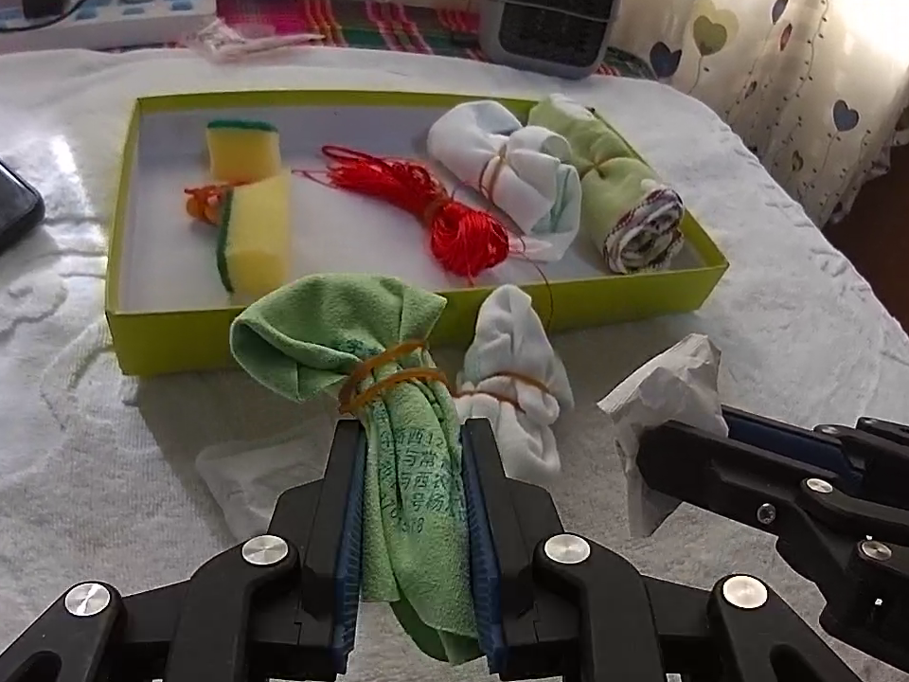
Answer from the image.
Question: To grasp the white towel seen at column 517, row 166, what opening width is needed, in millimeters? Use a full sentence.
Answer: The width of the white towel seen at column 517, row 166 is 48 millimeters.

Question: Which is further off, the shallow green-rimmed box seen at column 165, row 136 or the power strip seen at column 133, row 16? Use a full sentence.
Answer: From the camera's viewpoint, the farther of the shallow green-rimmed box seen at column 165, row 136 and the power strip seen at column 133, row 16 is the power strip.

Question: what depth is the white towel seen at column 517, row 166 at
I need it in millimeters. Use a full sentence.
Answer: The depth of the white towel seen at column 517, row 166 is 275 millimeters.

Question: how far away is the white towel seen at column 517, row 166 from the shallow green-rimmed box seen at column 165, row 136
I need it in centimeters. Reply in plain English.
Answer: Straight-line distance, the shallow green-rimmed box seen at column 165, row 136 to the white towel seen at column 517, row 166: 18.1 centimeters.

